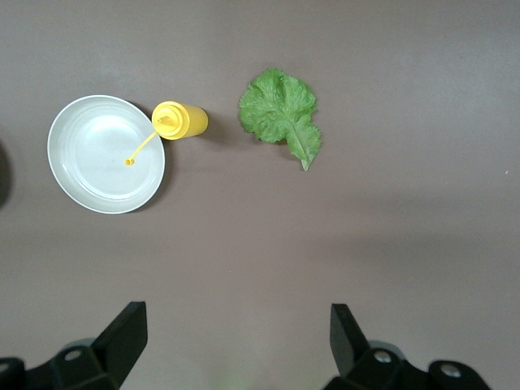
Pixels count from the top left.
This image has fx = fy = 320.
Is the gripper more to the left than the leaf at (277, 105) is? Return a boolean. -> true
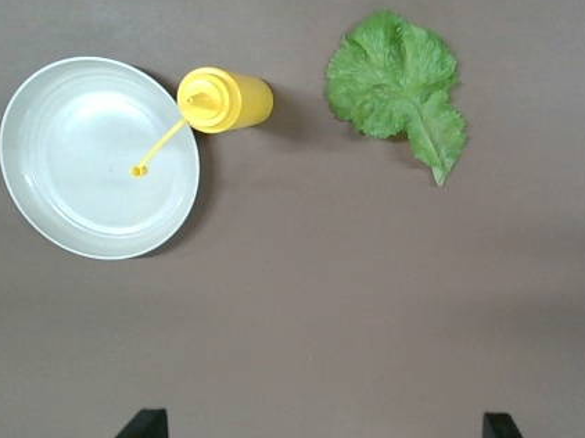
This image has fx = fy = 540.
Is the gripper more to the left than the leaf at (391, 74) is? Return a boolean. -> true
